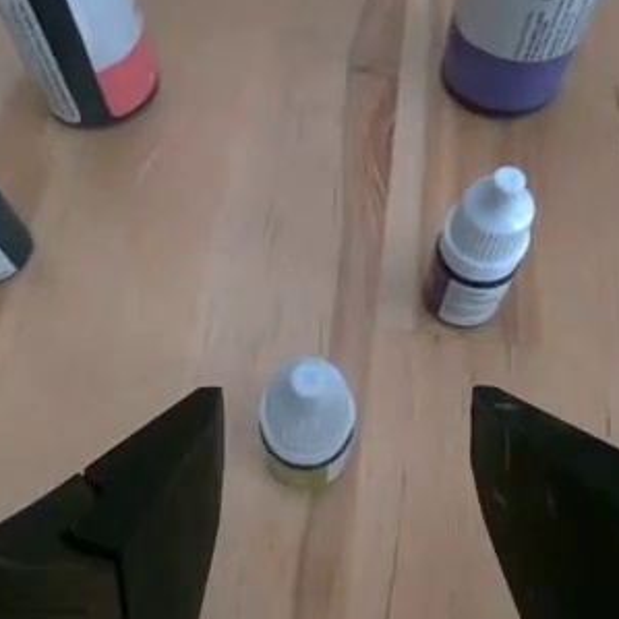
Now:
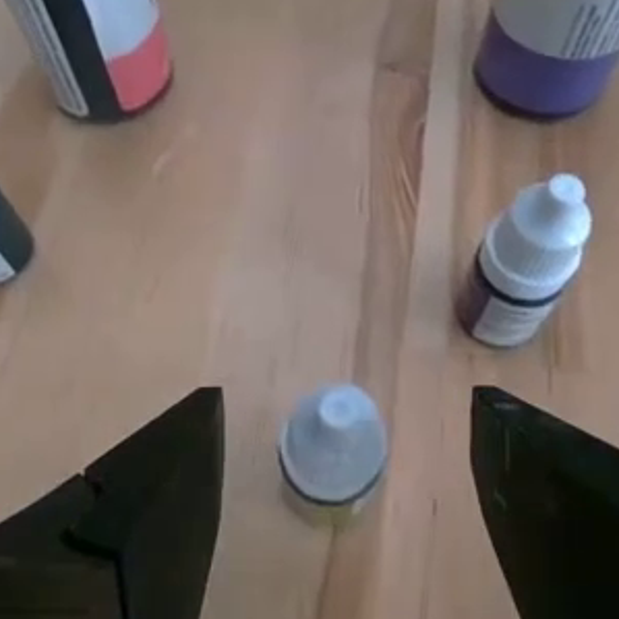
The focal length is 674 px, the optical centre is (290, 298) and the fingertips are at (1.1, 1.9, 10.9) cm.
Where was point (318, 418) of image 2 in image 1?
[291, 388]
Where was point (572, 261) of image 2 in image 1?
[521, 245]
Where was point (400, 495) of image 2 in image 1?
[372, 463]
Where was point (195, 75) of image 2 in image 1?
[179, 79]
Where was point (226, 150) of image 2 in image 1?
[210, 150]
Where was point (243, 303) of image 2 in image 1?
[227, 292]
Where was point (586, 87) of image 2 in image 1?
[541, 87]
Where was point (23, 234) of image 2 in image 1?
[23, 234]
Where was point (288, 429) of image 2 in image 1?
[266, 400]
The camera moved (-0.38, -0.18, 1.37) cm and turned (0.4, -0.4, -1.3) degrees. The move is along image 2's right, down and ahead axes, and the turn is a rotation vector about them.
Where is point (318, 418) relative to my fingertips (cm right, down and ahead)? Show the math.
In image 1: (291, 388)
Lens distortion: small
With the camera's turn undone = (291, 388) rotated by (-0.4, 0.4, 1.3) degrees = (294, 393)
Shift in y = 393 - 418 = -25 px
Pixels from centre = 393 - 298 = 95 px
Depth = (focal length × move down - pixels from centre × move ahead) / shift = (674 × (-0.18) - 95 × 1.37) / (-25) = (-121.32 - 130.15) / (-25) = -251.47 / (-25) = 10.1 cm
Right of the camera = (x - centre x) × depth / focal length = (318 - 290) × 10.1 / 674 = 0.4 cm
Down from the camera = (y - centre y) × depth / focal length = (418 - 298) × 10.1 / 674 = 1.8 cm
From the fingertips = (right, down, depth) - fingertips = (0.4, 1.8, 10.1) - (1.1, 1.9, 10.9) = (-0.7, -0.1, -0.8) cm
If I closed now, would that point be between the fingertips? yes
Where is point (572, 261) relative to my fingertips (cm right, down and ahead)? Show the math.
In image 1: (521, 245)
Lens distortion: small
With the camera's turn undone = (521, 245) rotated by (-0.4, 0.4, 1.3) degrees = (527, 255)
Shift in x = 527 - 572 = -45 px
Pixels from centre = 527 - 290 = 237 px
Depth = (focal length × move right - pixels from centre × move ahead) / shift = (674 × (-0.38) - 237 × 1.37) / (-45) = (-256.12 - 324.69) / (-45) = -580.81 / (-45) = 12.9 cm
Right of the camera = (x - centre x) × depth / focal length = (572 - 290) × 12.9 / 674 = 5.4 cm
Down from the camera = (y - centre y) × depth / focal length = (261 - 298) × 12.9 / 674 = -0.7 cm
From the fingertips = (right, down, depth) - fingertips = (5.4, -0.7, 12.9) - (1.1, 1.9, 10.9) = (4.3, -2.6, 2.0) cm
If I closed now, would that point be between the fingertips? no
